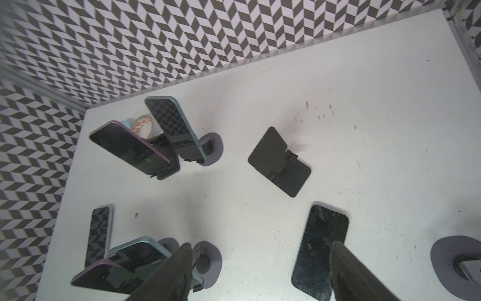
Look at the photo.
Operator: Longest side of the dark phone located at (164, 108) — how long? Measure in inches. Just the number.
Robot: 6.0
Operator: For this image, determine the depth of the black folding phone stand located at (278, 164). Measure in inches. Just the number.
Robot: 12.6
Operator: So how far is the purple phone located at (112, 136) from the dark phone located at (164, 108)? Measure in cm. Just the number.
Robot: 13.1
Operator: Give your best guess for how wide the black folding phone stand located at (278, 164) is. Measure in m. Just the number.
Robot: 0.069
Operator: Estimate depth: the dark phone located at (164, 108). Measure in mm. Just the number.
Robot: 293
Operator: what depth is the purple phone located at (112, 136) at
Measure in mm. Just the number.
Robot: 326
